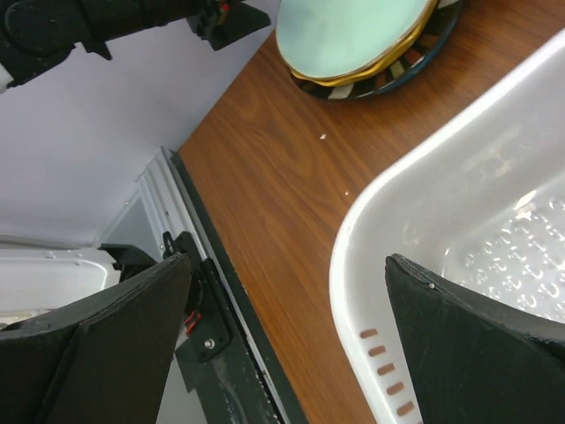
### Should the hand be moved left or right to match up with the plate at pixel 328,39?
right

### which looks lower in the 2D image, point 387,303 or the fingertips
point 387,303

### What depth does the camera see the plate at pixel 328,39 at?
~38.9 cm

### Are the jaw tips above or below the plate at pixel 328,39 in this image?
below

